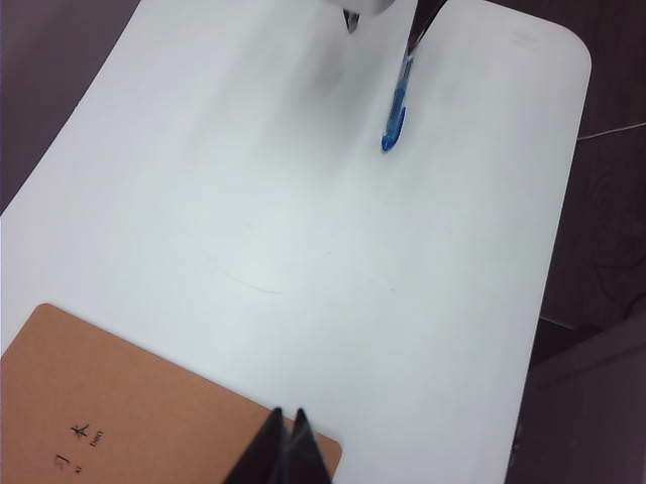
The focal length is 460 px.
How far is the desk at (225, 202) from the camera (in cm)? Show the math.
True size: about 44.1 cm
Edges: (41, 163), (547, 271)
Size in the image = sqrt((547 - 41)^2 + (271 - 163)^2) = 517 px
Depth = focal length * true size / size in the image = 460 * 44.1 / 517 = 39.2 cm
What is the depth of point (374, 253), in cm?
38.2
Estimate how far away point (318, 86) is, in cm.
44.2
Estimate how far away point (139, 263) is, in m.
0.371
